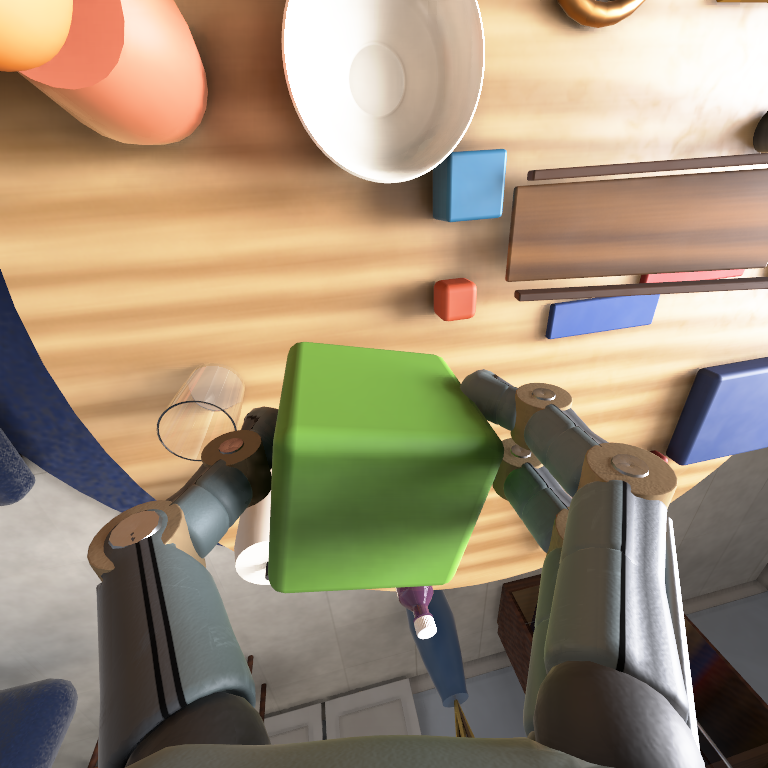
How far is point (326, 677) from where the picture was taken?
222.7 cm

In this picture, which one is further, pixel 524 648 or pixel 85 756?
pixel 85 756

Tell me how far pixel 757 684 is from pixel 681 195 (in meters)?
3.56

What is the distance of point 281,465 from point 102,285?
1.209ft

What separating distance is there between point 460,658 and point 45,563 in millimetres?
1787

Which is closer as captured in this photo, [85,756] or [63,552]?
[63,552]

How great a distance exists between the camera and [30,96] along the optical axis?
10.65 inches

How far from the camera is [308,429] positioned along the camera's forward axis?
0.257ft

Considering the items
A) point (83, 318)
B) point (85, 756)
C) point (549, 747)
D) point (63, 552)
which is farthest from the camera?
point (85, 756)

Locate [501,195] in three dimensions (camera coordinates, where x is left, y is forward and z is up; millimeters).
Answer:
(-107, 329, 171)

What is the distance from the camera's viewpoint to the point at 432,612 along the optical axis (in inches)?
70.56

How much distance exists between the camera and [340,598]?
1.89 metres

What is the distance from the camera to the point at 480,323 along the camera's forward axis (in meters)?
0.44

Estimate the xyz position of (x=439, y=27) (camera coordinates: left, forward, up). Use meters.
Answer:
(-0.044, 0.284, 0.280)

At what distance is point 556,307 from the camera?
43.5cm

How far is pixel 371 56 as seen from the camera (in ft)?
0.97

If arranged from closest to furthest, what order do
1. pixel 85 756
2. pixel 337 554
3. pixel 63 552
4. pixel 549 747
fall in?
pixel 549 747
pixel 337 554
pixel 63 552
pixel 85 756

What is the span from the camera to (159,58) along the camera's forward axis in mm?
205

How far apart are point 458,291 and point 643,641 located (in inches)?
14.00

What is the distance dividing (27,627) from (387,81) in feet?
7.71

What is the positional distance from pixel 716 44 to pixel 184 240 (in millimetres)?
540

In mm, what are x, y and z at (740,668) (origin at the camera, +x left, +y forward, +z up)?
(-2345, 2384, -1872)

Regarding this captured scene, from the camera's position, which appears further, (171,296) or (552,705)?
(171,296)
